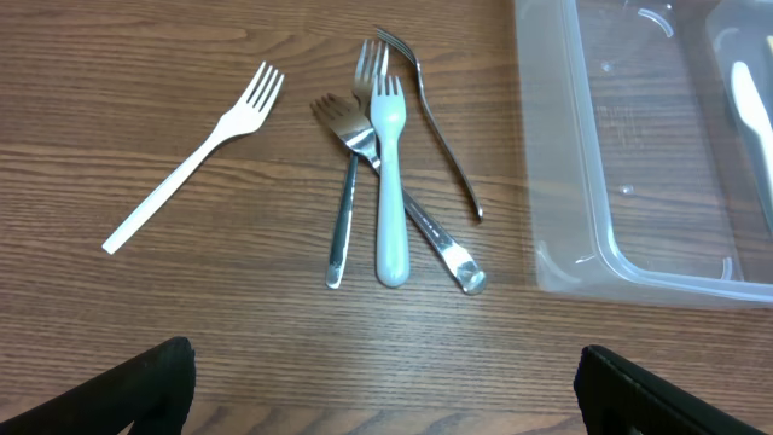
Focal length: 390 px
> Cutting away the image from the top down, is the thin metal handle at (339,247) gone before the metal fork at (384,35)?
no
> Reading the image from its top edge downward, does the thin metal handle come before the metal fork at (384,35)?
no
